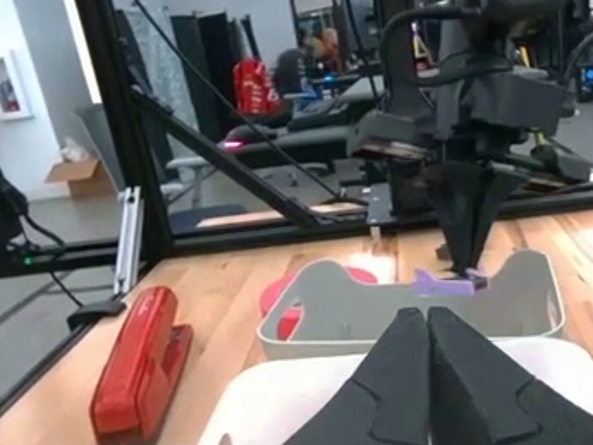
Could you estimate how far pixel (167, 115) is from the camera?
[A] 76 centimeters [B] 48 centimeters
[A] 76 centimeters
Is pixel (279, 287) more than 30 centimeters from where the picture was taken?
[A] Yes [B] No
[A] Yes
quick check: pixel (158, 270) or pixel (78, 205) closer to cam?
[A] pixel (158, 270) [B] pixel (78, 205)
[A] pixel (158, 270)
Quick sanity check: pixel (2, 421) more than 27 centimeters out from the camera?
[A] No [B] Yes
[B] Yes
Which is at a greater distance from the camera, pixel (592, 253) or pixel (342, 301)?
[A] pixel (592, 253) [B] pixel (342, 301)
[A] pixel (592, 253)
